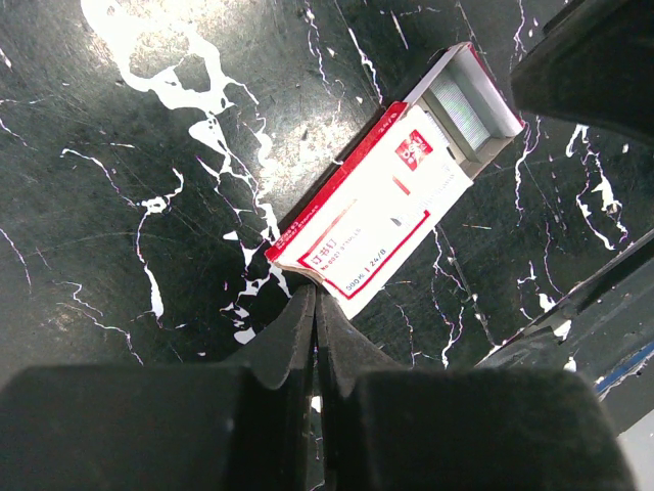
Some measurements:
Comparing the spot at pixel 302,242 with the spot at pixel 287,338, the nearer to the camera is the spot at pixel 287,338.
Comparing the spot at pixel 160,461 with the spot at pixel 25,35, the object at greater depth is the spot at pixel 25,35.
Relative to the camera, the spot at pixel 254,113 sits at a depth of 0.123 m.
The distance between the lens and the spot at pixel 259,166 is 0.129 m.
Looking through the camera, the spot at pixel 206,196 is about 0.127 m away.
